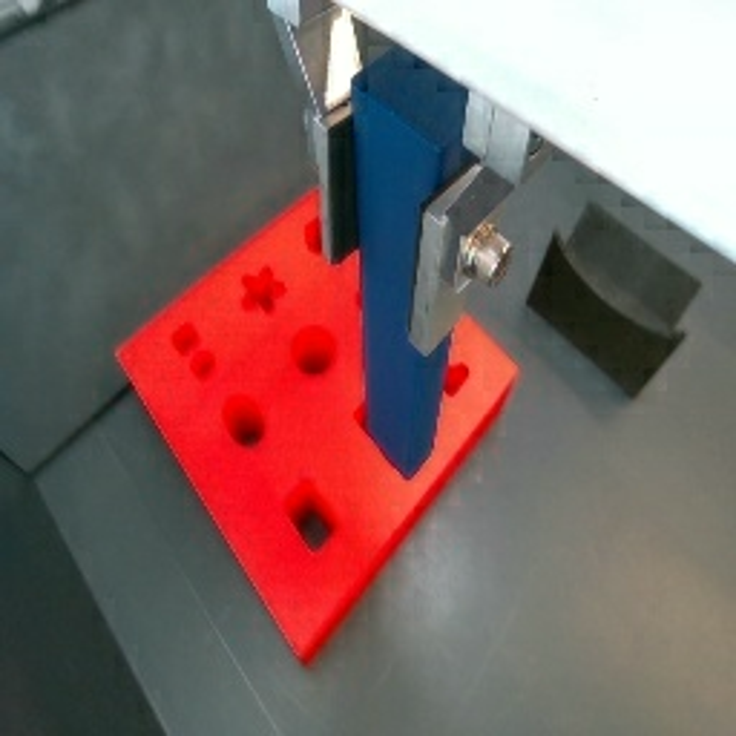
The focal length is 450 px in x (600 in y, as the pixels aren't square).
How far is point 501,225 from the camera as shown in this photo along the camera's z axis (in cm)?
49.4

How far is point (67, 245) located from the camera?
36.2 cm

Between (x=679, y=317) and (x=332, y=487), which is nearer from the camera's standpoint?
(x=332, y=487)

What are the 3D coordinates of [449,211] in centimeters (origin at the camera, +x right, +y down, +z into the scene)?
(2.2, -2.9, 10.9)

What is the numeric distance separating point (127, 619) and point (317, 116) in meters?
0.315

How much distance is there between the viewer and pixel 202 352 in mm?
360

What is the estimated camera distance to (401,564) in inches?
13.60

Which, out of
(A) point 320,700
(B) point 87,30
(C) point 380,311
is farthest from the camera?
(B) point 87,30

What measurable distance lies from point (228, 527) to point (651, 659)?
0.310 metres

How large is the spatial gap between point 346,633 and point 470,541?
0.359ft

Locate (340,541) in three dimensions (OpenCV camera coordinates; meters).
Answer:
(-0.012, 0.086, 0.302)

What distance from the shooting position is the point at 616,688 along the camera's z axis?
31.4 cm

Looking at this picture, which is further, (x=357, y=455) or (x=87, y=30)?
(x=87, y=30)

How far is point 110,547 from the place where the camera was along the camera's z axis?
345 mm

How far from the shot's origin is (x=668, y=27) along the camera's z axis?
0.207ft

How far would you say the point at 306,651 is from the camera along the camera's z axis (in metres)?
0.278

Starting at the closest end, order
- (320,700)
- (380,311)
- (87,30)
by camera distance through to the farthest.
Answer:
(380,311), (320,700), (87,30)

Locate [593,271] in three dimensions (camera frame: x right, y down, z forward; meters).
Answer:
(0.242, -0.077, 0.462)

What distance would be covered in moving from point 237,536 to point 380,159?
0.764ft

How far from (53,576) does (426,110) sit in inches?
13.37

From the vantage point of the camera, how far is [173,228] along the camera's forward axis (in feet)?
1.334

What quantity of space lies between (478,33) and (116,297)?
0.387 m

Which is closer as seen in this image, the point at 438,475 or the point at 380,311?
the point at 380,311
